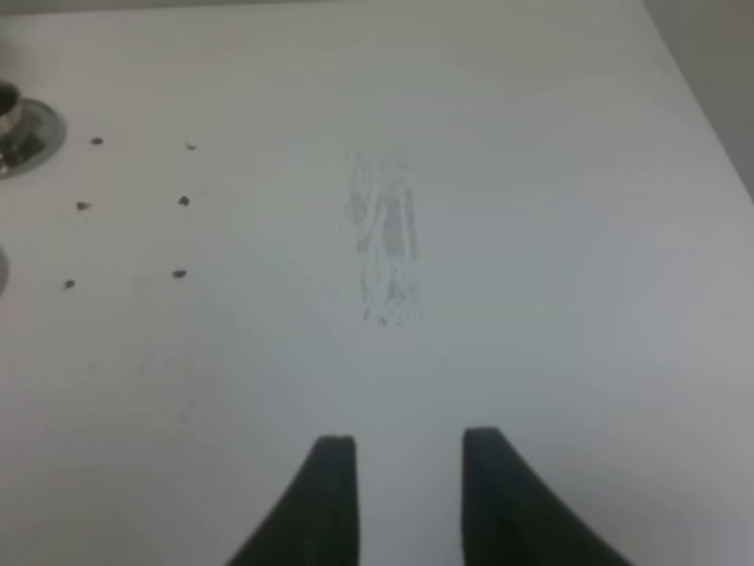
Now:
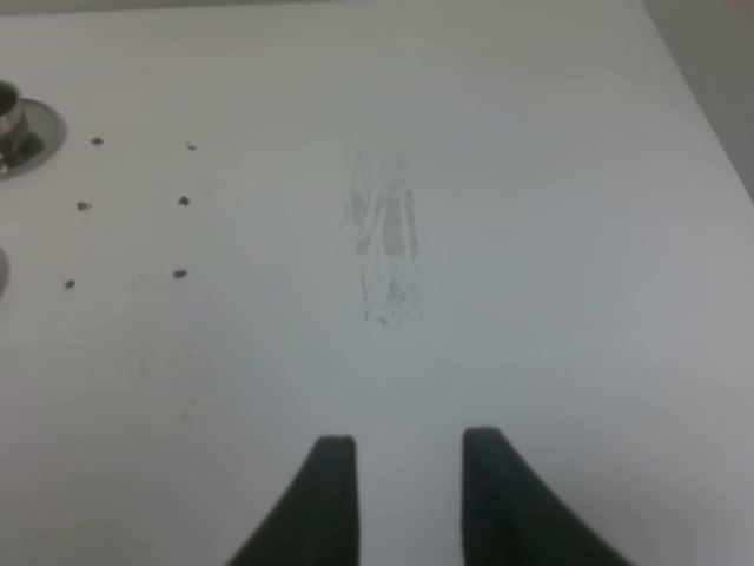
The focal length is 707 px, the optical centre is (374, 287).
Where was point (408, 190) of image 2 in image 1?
[407, 190]
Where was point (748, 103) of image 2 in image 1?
[748, 104]
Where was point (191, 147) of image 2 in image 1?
[190, 147]
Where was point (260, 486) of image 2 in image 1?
[259, 485]
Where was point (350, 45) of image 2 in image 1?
[350, 46]
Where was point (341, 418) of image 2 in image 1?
[340, 417]
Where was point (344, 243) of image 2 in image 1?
[344, 243]
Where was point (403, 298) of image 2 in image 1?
[402, 298]
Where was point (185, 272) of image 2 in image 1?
[184, 272]
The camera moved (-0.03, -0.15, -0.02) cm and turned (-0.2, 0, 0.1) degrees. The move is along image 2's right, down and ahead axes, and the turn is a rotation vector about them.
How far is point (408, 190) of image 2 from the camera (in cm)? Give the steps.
Same point in image 1: (407, 190)
Lens distortion: small
Corrected for the turn = (407, 190) rotated by (0.2, 0, -0.1) degrees = (407, 187)
Parallax in y = 187 − 190 = -3 px, too small to triangulate
Depth ≈ 51.2 cm
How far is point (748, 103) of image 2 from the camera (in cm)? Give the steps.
Same point in image 1: (748, 104)
Lens distortion: small
Corrected for the turn = (748, 104) rotated by (0.2, 0, -0.1) degrees = (748, 101)
Parallax in y = 101 − 103 = -2 px, too small to triangulate
Depth ≈ 54.2 cm
